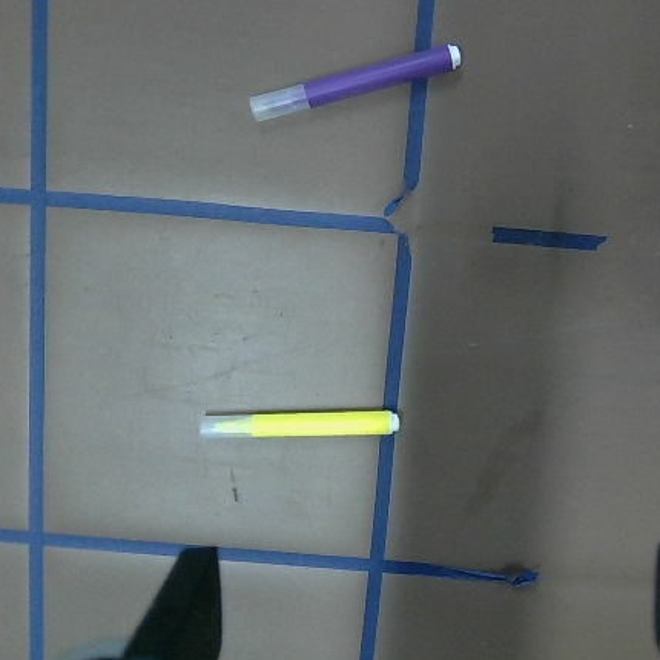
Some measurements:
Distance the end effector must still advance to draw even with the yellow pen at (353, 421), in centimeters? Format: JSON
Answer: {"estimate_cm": 31.1}
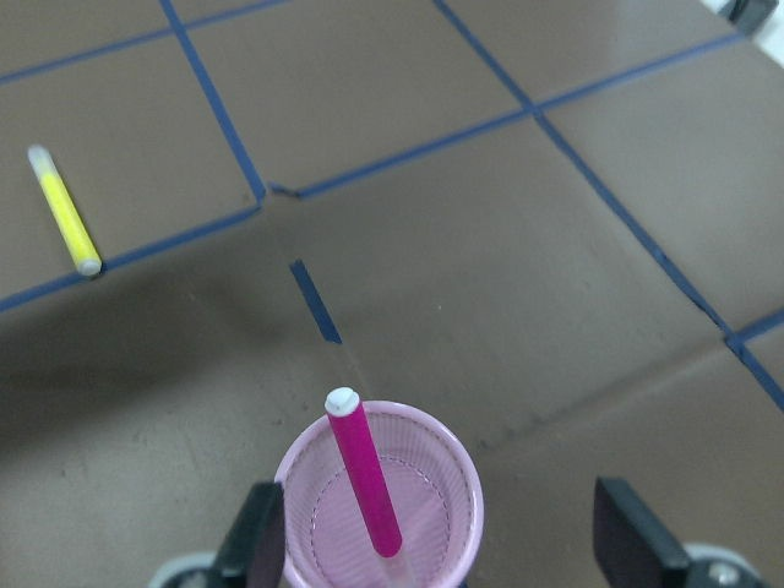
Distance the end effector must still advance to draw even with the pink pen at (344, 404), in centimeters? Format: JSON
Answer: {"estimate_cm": 8.0}
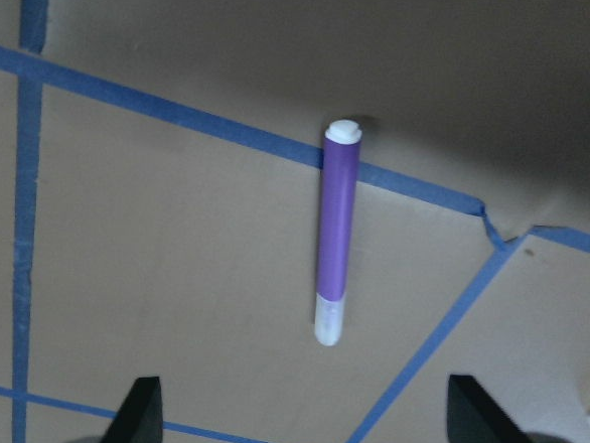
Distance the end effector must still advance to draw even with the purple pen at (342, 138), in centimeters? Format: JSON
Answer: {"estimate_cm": 4.4}
